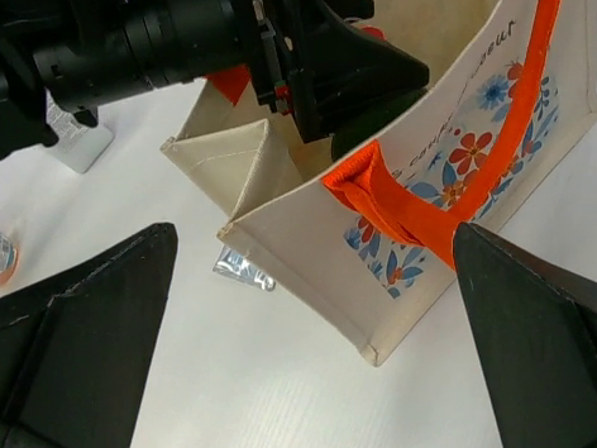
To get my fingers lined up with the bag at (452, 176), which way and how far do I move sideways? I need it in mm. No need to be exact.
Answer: right 96
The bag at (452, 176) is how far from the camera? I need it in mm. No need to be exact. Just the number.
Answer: 348
